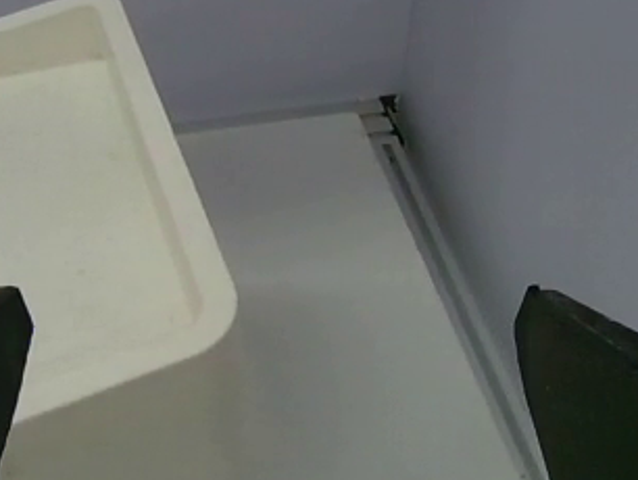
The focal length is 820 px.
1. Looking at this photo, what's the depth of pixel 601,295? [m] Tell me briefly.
The depth is 0.566 m.
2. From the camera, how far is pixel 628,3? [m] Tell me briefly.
I'd say 0.480 m.
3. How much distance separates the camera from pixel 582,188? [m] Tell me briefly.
It's about 0.565 m away.
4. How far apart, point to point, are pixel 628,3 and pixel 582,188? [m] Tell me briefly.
Close to 0.133 m.
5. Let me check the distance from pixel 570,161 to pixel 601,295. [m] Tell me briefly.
0.092 m or so.
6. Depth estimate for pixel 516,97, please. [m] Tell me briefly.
Roughly 0.630 m.
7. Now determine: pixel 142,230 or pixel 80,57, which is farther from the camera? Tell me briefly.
Pixel 80,57, by depth.
